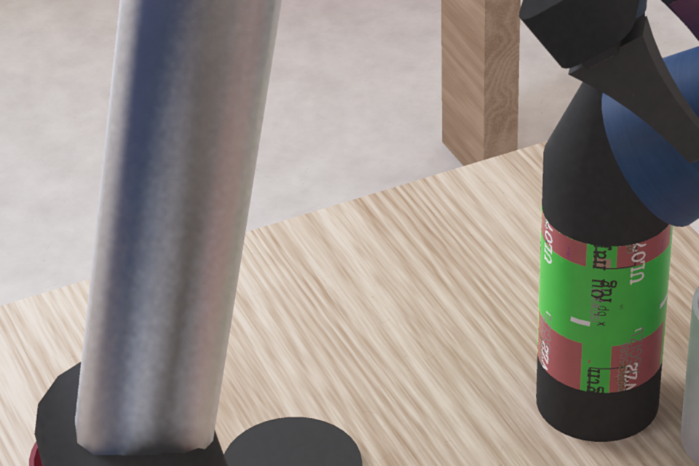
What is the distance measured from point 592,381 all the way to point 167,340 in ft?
1.288

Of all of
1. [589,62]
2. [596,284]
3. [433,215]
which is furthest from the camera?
[433,215]

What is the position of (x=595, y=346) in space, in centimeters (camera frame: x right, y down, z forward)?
(14.4, 6.7, 120.6)

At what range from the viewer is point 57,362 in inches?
52.20

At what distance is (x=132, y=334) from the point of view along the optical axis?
90.2 centimetres

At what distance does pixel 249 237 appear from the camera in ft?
4.676

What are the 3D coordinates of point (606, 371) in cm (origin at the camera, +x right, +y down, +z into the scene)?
(15.2, 8.2, 121.6)

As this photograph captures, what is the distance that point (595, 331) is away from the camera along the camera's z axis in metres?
1.199

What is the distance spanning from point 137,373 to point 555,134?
1.134ft

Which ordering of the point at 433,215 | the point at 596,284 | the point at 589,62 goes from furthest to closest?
the point at 433,215, the point at 596,284, the point at 589,62

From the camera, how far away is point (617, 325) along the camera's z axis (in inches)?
47.06

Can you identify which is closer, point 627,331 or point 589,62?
point 589,62

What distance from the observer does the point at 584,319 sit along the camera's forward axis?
1196 millimetres

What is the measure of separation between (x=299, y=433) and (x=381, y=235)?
0.209m

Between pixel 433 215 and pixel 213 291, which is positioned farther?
pixel 433 215

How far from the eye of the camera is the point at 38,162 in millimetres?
2837

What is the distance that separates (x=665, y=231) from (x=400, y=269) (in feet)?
0.865

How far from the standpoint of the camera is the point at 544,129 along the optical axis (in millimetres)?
2859

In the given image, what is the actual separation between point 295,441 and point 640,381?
211 millimetres

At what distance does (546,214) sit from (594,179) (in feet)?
0.167

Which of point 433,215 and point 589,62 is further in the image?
point 433,215

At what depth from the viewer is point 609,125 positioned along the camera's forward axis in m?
0.951

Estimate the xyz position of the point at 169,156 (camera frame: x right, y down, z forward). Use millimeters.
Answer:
(-74, -31, 849)
